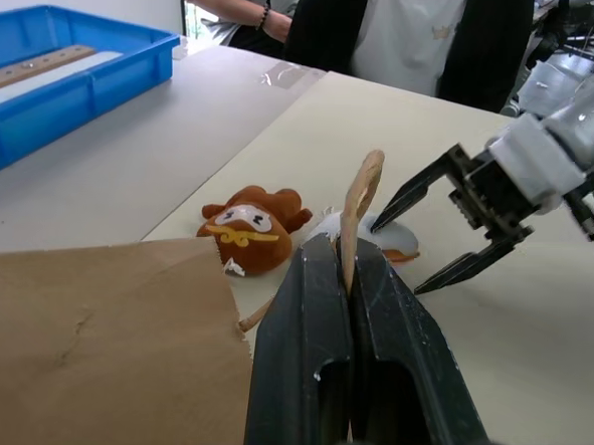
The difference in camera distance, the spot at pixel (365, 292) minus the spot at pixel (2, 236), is -10 in.
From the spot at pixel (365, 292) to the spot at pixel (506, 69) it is 37 in.
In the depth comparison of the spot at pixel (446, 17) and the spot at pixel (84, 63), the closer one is the spot at pixel (84, 63).
